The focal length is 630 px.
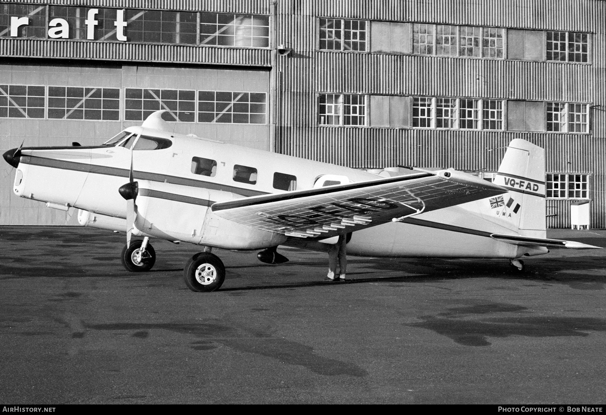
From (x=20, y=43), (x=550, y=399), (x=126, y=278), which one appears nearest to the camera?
(x=550, y=399)

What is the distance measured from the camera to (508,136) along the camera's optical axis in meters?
38.0

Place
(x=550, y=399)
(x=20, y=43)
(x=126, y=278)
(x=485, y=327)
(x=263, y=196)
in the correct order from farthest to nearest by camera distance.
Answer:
(x=20, y=43) > (x=126, y=278) > (x=263, y=196) > (x=485, y=327) > (x=550, y=399)

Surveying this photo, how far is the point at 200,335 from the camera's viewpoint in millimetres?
8453

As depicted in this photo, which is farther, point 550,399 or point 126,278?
point 126,278

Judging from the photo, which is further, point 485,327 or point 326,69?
point 326,69

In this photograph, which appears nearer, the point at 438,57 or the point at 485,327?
the point at 485,327

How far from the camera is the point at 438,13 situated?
3747cm

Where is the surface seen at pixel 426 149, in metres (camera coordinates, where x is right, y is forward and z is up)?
(7.23, 37.28, 3.41)

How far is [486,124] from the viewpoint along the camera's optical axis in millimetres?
38094

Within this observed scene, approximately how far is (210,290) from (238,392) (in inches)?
255

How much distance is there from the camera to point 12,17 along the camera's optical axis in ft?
113

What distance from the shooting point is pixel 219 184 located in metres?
13.4

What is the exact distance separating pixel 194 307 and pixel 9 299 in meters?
3.27

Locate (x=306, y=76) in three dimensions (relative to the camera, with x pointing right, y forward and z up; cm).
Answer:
(20, 3662, 755)

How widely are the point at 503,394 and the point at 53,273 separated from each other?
11806 mm

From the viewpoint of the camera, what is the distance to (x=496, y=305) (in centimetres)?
1145

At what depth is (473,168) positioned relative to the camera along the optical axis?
1489 inches

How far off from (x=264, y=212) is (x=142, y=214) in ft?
7.73

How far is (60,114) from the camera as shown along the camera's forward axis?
35.0m

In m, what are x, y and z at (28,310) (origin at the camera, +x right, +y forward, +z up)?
(-4.33, 10.02, -1.63)

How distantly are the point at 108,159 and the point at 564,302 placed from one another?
9.49 m

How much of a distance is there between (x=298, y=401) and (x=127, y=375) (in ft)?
6.21
